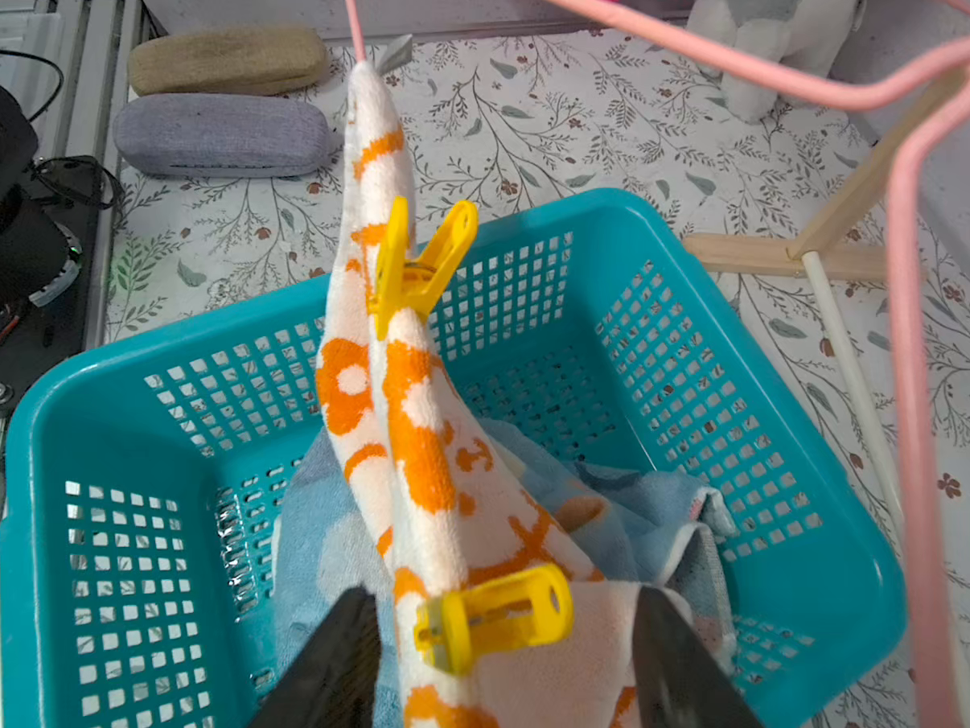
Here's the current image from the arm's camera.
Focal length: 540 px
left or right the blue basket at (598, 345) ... Right.
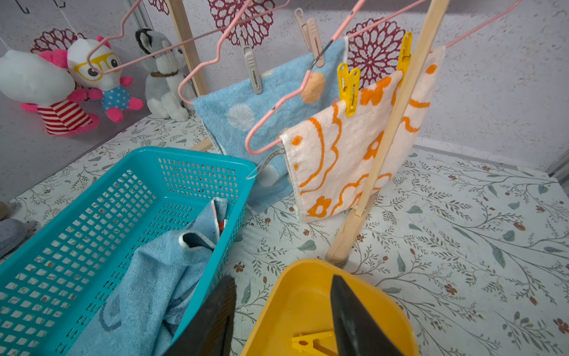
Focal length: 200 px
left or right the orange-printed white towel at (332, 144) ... Right.
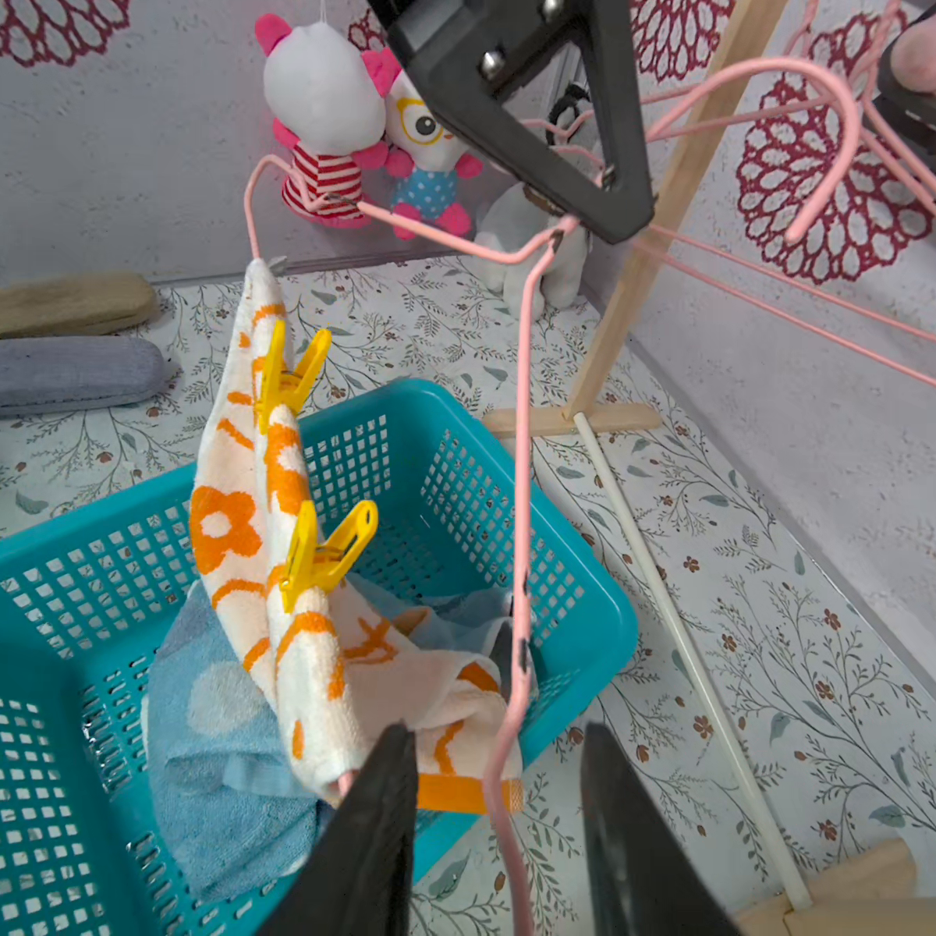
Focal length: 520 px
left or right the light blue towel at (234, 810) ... Left.
